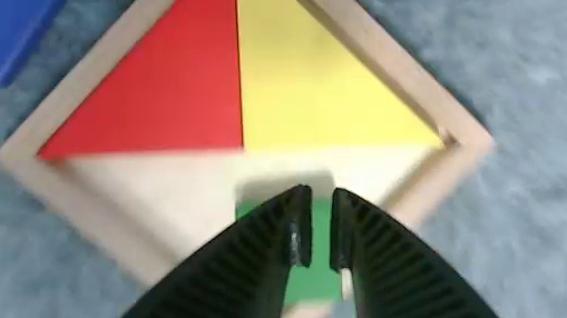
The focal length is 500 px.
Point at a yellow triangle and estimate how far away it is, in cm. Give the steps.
Location: (308, 92)
Endpoints: (244, 142), (340, 43)
Size in the image = √((340 - 244)² + (142 - 43)²) = 138 px
True size ≈ 4.7 cm
Distance = focal length × true size / size in the image = 500 × 4.7 / 138 = 17.0 cm
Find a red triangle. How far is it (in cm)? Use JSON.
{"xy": [169, 96], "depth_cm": 16.8}
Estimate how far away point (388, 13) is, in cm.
17.5
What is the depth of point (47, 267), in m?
0.182
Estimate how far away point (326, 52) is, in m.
0.170
